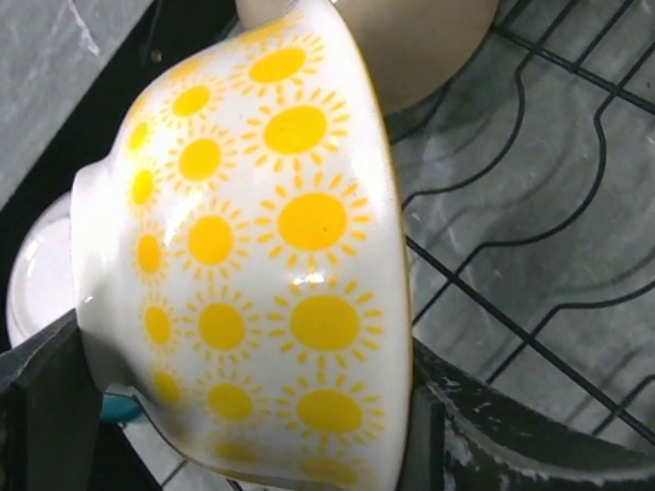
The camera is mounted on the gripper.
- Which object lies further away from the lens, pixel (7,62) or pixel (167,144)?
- Pixel (7,62).
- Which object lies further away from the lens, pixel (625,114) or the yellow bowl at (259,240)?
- Pixel (625,114).
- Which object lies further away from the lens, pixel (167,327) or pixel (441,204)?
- Pixel (441,204).
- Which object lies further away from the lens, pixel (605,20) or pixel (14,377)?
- Pixel (605,20).
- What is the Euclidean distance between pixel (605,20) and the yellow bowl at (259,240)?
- About 23.0 centimetres.
